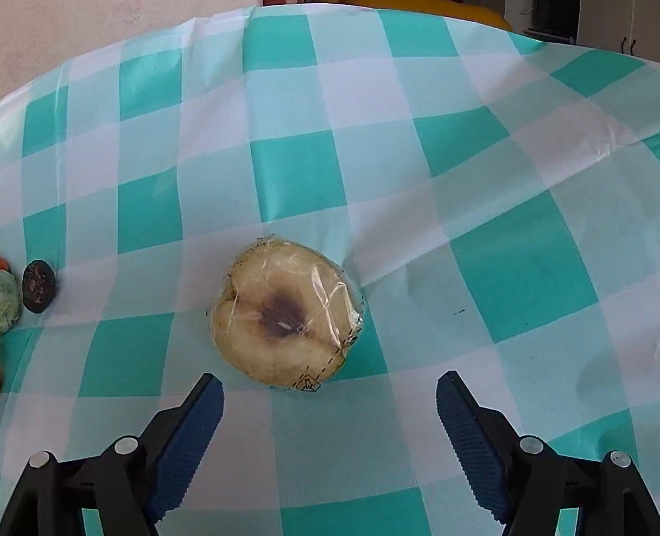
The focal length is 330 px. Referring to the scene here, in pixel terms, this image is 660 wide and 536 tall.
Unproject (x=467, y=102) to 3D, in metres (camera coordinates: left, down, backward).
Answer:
(-0.098, -0.122, -0.208)

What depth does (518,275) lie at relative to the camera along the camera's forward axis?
0.13 metres

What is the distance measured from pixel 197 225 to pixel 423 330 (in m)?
0.16

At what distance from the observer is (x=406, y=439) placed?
128mm

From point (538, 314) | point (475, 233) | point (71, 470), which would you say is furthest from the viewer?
point (475, 233)

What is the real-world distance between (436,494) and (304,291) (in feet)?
0.33

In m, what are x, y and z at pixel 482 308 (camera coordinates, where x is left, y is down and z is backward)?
(-0.073, 0.018, -0.146)

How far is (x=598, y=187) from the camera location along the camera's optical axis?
0.348 feet

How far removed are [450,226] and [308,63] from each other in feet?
0.53

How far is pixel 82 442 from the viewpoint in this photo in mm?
117

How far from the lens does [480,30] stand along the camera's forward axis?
0.697ft

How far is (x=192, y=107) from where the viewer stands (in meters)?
0.22

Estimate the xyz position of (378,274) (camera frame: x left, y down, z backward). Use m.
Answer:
(-0.027, 0.003, -0.187)

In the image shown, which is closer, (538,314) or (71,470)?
(71,470)

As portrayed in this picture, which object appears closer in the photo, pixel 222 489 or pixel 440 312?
pixel 222 489

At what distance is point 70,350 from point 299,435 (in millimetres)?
155

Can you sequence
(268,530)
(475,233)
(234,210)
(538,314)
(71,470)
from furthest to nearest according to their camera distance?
(234,210), (475,233), (538,314), (268,530), (71,470)

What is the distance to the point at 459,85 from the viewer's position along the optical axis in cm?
21.1

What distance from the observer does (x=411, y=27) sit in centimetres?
21.4

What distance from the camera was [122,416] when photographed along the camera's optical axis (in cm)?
13.1

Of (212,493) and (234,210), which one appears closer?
(212,493)

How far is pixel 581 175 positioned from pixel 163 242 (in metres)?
0.25

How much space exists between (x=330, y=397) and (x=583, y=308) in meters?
0.12
